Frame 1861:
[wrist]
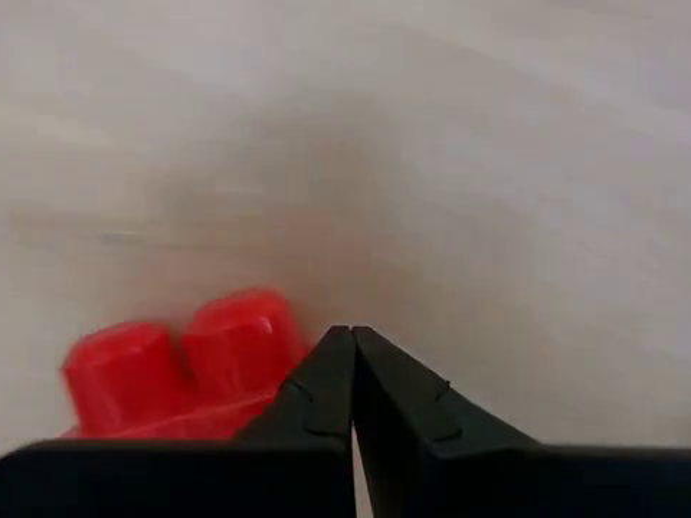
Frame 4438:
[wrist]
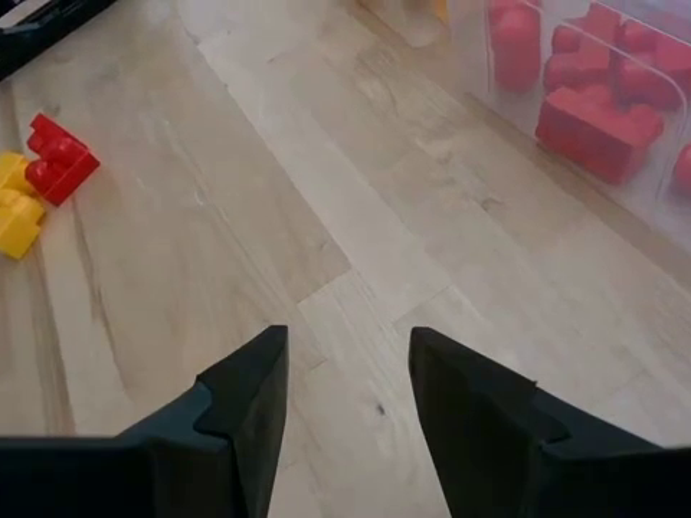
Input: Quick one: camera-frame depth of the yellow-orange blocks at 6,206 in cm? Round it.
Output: 42 centimetres
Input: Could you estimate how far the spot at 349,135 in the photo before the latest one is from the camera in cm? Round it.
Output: 12 centimetres
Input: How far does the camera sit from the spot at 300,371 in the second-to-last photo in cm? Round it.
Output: 8 centimetres
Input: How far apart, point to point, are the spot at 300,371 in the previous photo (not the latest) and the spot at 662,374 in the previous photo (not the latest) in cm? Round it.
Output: 12 centimetres
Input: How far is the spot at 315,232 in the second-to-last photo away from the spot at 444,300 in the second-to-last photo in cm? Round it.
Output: 4 centimetres
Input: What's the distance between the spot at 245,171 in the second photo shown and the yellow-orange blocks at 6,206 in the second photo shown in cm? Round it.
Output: 24 centimetres
